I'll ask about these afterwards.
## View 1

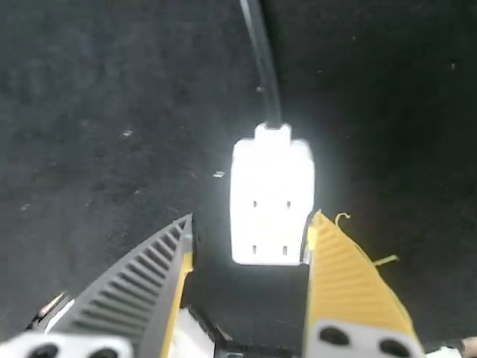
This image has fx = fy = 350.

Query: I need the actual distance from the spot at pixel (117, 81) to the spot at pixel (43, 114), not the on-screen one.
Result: 3.3 centimetres
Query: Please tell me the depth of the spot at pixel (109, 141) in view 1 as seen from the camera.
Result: 13.5 centimetres
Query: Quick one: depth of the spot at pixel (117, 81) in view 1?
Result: 12.0 centimetres
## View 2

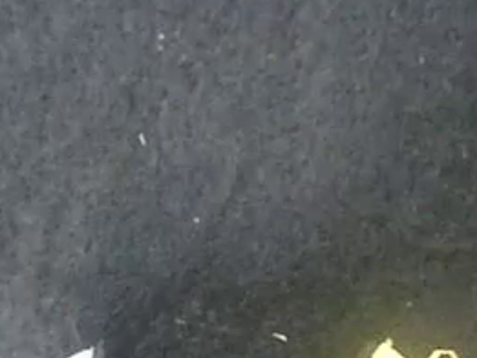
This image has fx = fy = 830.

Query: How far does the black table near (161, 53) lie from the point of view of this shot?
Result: 12.0 centimetres
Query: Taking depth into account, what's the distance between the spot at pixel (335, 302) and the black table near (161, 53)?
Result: 4.4 centimetres
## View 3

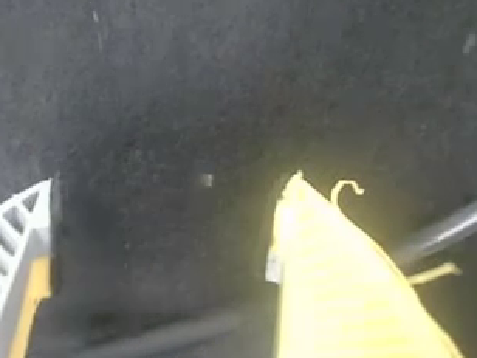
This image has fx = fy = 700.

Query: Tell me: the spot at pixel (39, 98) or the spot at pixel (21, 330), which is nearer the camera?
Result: the spot at pixel (21, 330)
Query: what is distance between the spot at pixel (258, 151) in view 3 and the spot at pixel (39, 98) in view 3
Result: 4.0 centimetres
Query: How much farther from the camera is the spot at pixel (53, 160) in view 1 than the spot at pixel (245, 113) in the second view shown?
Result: 2.0 centimetres
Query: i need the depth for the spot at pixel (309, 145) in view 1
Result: 13.1 centimetres
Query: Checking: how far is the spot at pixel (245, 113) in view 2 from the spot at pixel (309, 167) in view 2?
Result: 1.2 centimetres
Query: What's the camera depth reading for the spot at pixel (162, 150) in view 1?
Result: 13.8 centimetres
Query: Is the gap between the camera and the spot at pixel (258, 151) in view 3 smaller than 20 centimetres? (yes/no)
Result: yes
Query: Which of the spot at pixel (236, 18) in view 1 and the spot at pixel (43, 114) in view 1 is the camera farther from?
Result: the spot at pixel (43, 114) in view 1
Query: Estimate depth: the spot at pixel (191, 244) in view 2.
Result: 12.1 centimetres
